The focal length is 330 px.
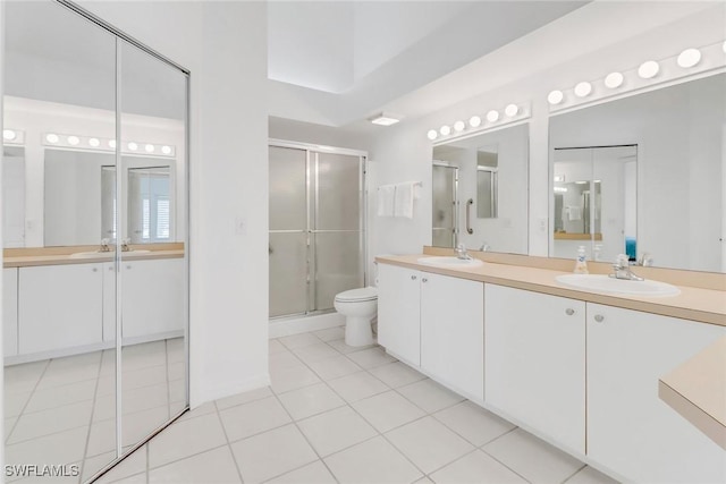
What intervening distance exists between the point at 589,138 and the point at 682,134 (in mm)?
440

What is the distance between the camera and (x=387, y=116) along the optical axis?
3035 millimetres

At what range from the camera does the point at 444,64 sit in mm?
2273

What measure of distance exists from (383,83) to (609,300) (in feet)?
7.75

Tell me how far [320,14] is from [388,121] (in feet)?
4.92

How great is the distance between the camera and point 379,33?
10.8 feet

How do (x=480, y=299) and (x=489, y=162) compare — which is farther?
(x=489, y=162)

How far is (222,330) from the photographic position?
2.14m

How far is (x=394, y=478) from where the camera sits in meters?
1.47

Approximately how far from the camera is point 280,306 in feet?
11.2

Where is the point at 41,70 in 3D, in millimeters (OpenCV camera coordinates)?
(-1285, -685, 1331)

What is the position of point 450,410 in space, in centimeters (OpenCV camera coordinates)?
(53, 103, 203)

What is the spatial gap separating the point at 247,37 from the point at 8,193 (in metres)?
1.61

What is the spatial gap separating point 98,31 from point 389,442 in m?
2.42

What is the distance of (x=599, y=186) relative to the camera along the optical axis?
2025mm

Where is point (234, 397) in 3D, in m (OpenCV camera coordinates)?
(-0.84, 1.01, 2.17)

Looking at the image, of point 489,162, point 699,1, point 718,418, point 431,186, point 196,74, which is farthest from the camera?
point 431,186

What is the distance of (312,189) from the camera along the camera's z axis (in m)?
3.57

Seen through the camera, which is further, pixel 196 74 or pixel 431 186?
pixel 431 186

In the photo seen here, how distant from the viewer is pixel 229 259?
2.16 meters

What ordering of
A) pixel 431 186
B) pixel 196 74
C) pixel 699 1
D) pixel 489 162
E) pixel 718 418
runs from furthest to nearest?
pixel 431 186 → pixel 489 162 → pixel 196 74 → pixel 699 1 → pixel 718 418

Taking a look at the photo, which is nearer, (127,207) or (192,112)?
(127,207)

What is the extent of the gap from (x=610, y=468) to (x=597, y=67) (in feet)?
6.79
